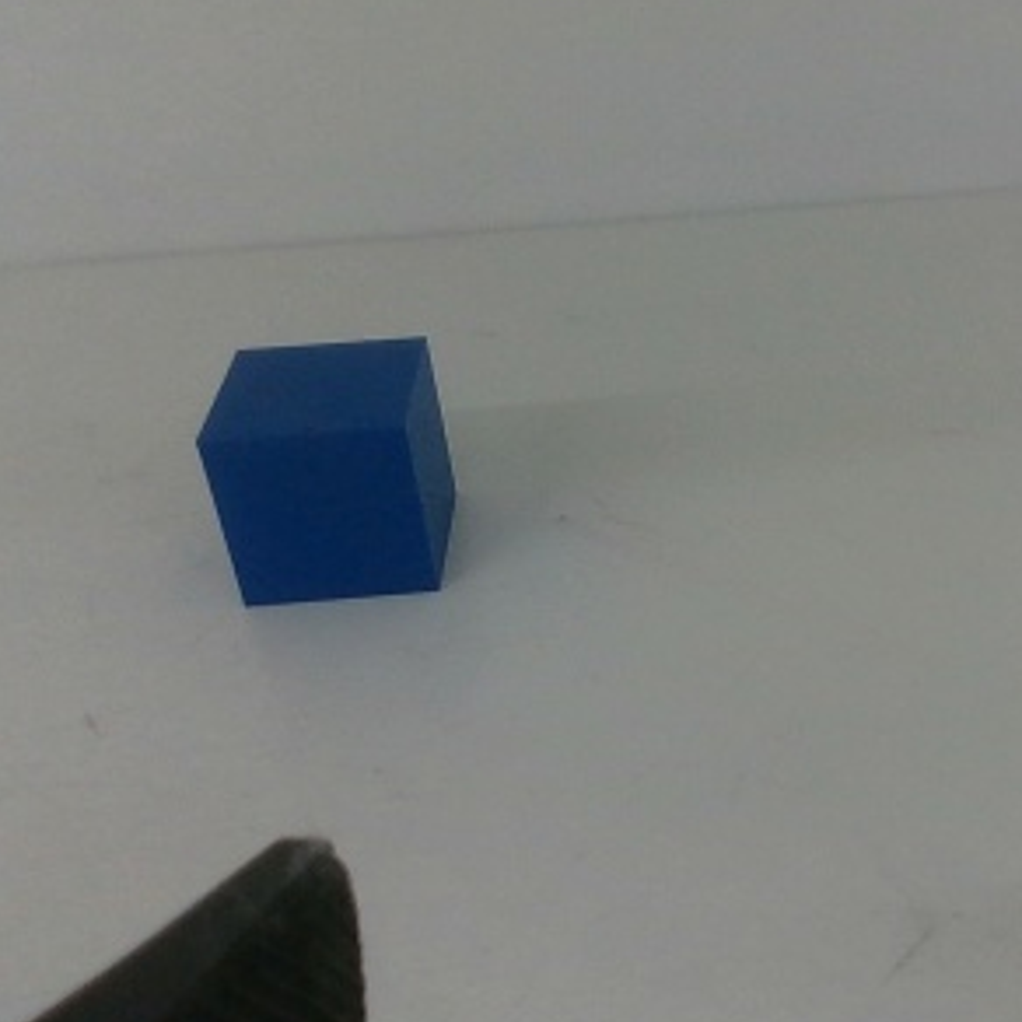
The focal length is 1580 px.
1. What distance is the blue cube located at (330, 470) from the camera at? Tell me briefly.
The blue cube located at (330, 470) has a depth from the camera of 39.2 cm.
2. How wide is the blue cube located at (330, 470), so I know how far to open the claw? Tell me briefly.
To grasp the blue cube located at (330, 470), the gripper must open about 6.1 cm.
